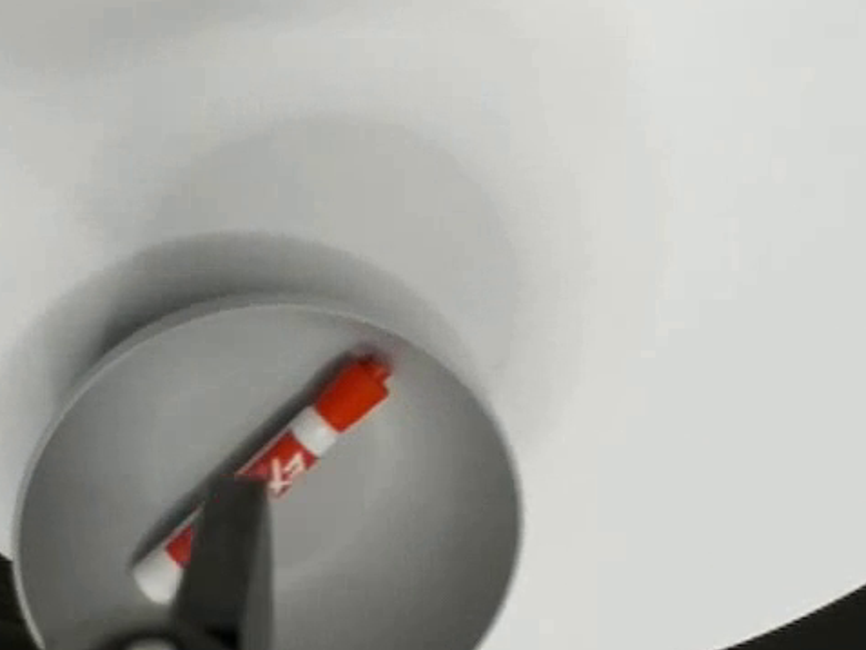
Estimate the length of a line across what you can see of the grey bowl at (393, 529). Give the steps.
Real span: about 16.8 cm
Edges: (42, 446), (517, 555)
Span in the image = sqrt((517 - 42)^2 + (555 - 446)^2) = 487 px
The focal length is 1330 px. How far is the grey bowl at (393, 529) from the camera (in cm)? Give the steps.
Depth = focal length * real span / span in the image = 1330 * 16.8 / 487 = 45.9 cm
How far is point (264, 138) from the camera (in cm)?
46.4
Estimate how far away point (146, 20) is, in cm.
44.0
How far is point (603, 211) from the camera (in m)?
0.502
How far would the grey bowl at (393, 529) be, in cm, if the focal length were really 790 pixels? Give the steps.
Depth = focal length * real span / span in the image = 790 * 16.8 / 487 = 27.3 cm
